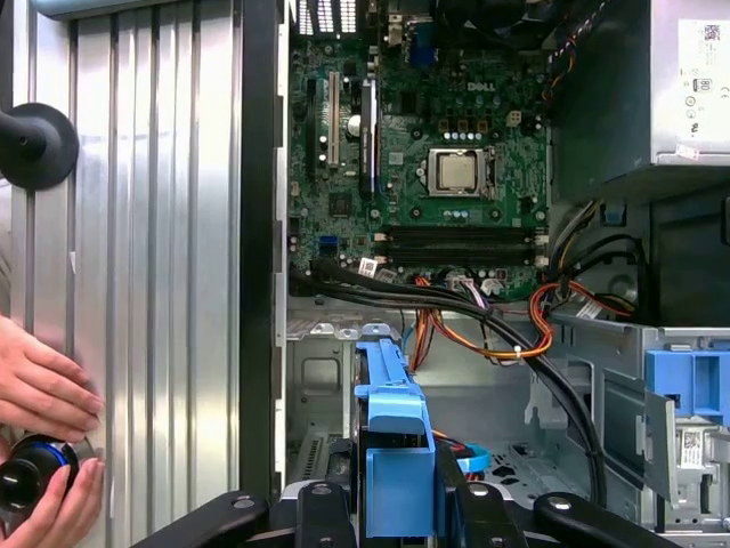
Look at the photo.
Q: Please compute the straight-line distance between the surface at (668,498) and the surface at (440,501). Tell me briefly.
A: Looks like 213 mm.
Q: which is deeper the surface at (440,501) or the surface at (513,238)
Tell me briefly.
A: That's the surface at (513,238).
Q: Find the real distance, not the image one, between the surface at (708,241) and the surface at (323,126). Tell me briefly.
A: I'd say 342 mm.
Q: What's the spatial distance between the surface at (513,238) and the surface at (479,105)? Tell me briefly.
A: Around 129 mm, point to point.
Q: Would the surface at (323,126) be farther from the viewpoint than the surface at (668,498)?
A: Yes.
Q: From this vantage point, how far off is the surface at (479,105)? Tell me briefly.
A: The camera is 424 mm from the surface at (479,105).
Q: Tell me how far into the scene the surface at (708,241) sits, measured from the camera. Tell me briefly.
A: The camera is 362 mm from the surface at (708,241).
